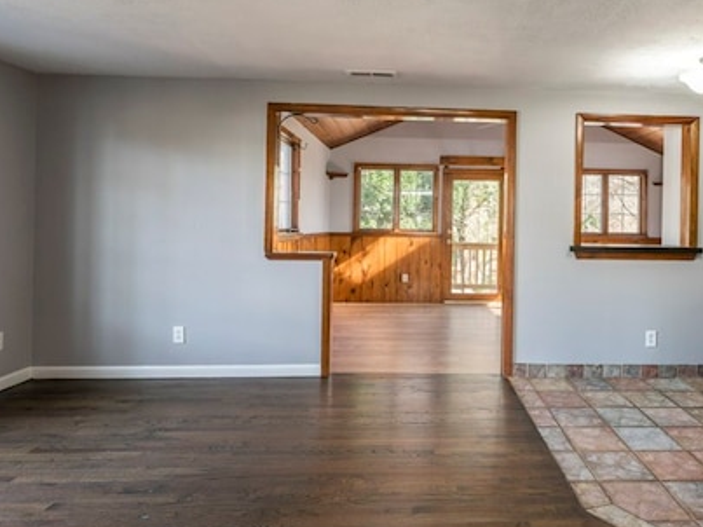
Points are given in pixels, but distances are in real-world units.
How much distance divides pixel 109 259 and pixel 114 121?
1.00 meters

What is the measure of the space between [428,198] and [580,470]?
585cm

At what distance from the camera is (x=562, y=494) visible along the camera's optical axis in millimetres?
2219

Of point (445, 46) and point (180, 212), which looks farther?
point (180, 212)

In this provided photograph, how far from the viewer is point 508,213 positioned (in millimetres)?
3959

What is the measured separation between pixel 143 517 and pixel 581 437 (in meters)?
2.18

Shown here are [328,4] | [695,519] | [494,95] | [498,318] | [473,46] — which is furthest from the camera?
[498,318]

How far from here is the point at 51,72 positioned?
3806 millimetres

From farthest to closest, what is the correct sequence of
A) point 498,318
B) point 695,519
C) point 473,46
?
point 498,318, point 473,46, point 695,519

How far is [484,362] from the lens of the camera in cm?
443

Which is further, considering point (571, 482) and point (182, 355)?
point (182, 355)

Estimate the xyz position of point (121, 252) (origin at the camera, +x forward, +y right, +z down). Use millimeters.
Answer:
(3926, -1673, -88)

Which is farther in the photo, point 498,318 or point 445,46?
point 498,318

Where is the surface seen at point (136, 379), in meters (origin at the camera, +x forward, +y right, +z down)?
(3.93, -1.55, 0.84)

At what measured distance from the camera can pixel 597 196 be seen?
7619mm

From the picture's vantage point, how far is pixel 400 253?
7.79m

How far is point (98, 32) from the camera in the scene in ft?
9.67

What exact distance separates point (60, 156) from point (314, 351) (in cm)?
233

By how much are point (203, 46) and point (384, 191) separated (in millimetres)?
5033

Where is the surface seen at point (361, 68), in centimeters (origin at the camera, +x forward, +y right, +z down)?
(347, 8, -130)

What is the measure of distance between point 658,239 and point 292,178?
5.34m

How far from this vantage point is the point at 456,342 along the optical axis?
5168 mm

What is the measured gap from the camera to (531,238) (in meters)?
3.96
